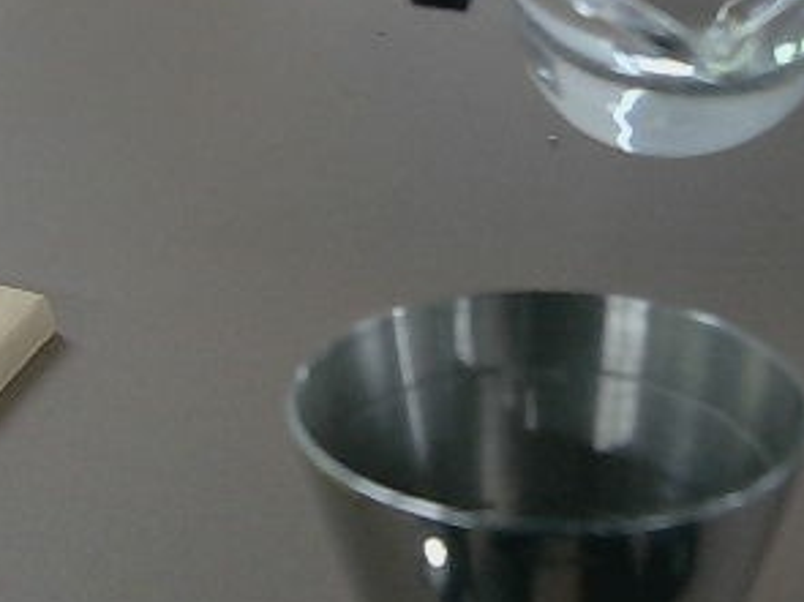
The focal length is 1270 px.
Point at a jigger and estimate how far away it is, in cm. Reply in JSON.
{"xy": [554, 472], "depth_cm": 12.8}
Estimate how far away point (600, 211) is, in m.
0.488
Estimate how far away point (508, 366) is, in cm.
12.5
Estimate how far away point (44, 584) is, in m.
0.356
